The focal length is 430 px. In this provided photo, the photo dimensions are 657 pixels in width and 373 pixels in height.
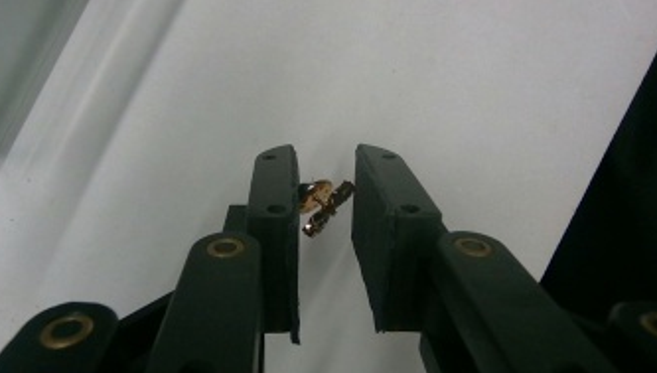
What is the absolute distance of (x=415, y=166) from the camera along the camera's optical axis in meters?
0.132

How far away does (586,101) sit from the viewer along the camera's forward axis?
0.136 metres

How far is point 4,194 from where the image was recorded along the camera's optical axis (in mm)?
125

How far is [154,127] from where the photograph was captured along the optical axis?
0.129 meters

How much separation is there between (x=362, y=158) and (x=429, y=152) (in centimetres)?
3.4

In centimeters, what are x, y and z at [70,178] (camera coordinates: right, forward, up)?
(-8.0, 12.7, 0.3)

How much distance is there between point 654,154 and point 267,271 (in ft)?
0.415

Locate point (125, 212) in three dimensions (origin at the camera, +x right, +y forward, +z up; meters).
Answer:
(-0.062, 0.127, -0.008)

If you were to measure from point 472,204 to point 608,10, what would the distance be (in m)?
0.072

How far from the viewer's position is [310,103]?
0.432 ft

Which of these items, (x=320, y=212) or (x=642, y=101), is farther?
(x=642, y=101)

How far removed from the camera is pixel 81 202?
126mm

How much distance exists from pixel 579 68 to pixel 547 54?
0.034 ft

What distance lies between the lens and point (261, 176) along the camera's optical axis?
98 mm

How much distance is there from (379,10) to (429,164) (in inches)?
1.95

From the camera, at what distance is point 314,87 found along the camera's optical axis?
0.433ft

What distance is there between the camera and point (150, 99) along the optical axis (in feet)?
0.425

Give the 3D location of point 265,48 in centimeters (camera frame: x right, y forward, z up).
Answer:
(-2.0, 13.2, 4.2)

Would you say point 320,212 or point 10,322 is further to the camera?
point 10,322

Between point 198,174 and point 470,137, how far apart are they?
8.3 centimetres
